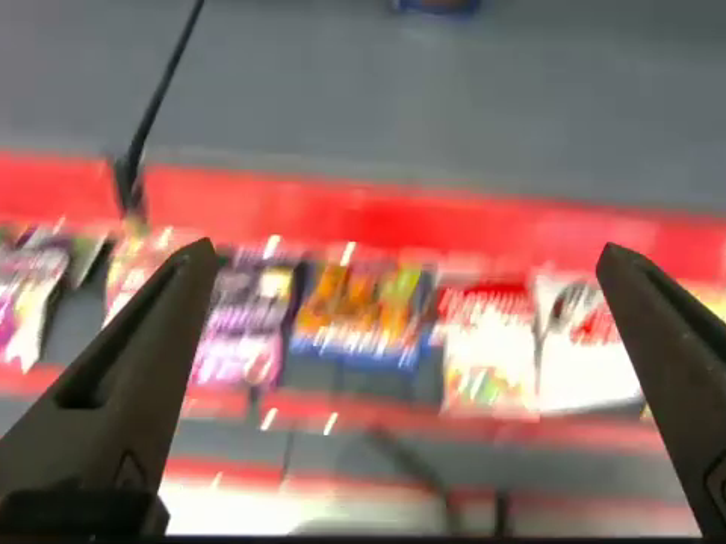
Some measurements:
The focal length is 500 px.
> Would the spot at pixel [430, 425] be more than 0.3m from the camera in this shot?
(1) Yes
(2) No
1
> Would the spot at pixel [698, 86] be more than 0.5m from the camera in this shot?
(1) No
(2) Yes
1
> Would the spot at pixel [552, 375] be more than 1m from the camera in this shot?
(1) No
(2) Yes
1
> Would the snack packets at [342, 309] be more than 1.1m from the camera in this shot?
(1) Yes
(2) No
2
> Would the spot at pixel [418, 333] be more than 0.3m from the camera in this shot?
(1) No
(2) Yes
2
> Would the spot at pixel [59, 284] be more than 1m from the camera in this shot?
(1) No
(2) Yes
1
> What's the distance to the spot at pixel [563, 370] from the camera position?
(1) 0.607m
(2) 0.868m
1
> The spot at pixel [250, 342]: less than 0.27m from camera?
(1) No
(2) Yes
1
